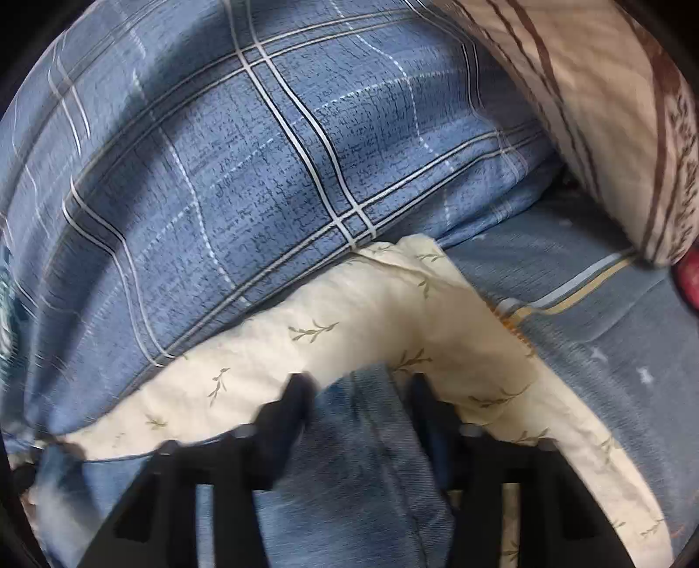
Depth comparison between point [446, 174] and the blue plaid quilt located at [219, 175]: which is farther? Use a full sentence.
Of point [446, 174] and the blue plaid quilt located at [219, 175], the one farther from the camera is point [446, 174].
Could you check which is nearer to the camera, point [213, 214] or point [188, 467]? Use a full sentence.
Between point [213, 214] and point [188, 467], the lens is nearest to point [188, 467].
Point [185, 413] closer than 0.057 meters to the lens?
No
